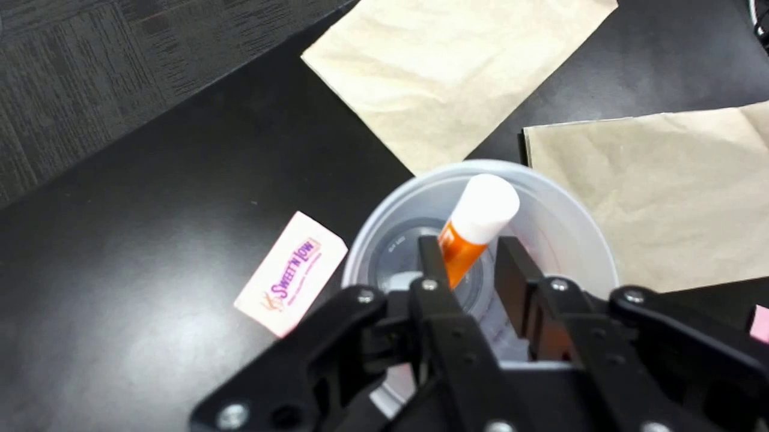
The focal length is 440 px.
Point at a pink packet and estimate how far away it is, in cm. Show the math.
Position in the image: (305, 255)
Edge pixels: (259, 322), (324, 227)
Size in the image = sqrt((324 - 259)^2 + (322 - 227)^2) = 115 px
Physical size: about 6.2 cm
Distance = focal length * physical size / size in the image = 440 * 6.2 / 115 = 23.7 cm
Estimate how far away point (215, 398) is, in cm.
8.5
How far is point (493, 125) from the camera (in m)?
0.26
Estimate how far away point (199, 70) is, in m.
1.16
